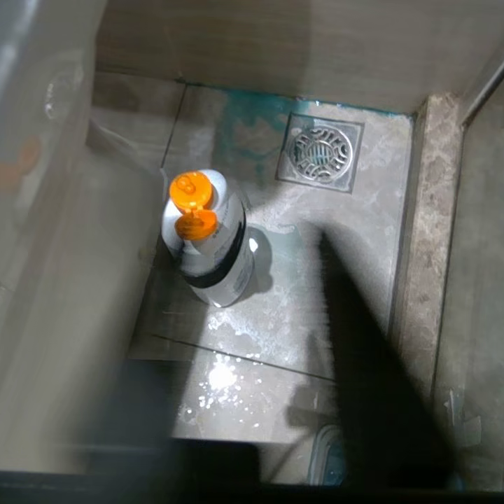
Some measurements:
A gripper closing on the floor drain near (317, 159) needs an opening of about 94 mm.
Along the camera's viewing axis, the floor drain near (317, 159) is 602 mm out.
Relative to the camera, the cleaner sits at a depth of 323 mm.
